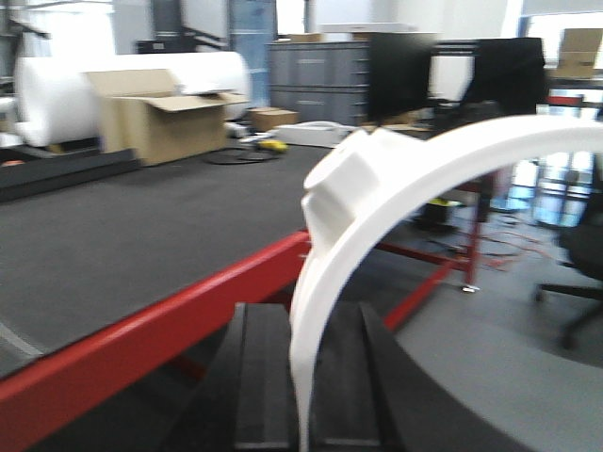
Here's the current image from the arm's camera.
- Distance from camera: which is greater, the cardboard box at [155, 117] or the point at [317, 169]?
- The cardboard box at [155, 117]
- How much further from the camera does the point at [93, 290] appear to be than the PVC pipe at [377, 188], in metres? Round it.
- 0.77 metres
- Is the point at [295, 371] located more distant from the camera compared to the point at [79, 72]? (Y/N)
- N
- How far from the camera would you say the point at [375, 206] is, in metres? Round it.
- 0.10 metres
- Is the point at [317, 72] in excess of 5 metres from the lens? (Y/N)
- N
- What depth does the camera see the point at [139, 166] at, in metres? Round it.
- 1.70 metres
